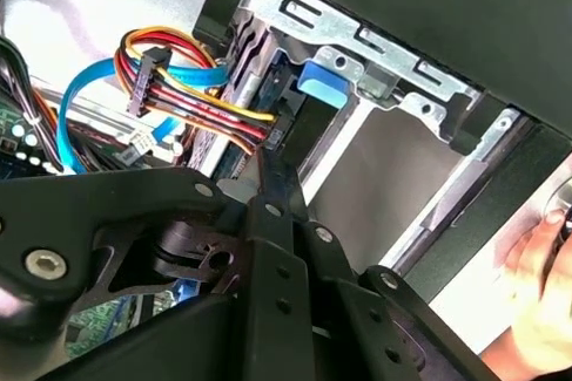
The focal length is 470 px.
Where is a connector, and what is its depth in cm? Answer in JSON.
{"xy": [157, 56], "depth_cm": 15.8}
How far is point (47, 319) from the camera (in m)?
0.068
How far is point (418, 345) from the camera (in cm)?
10.7
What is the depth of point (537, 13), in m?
0.131
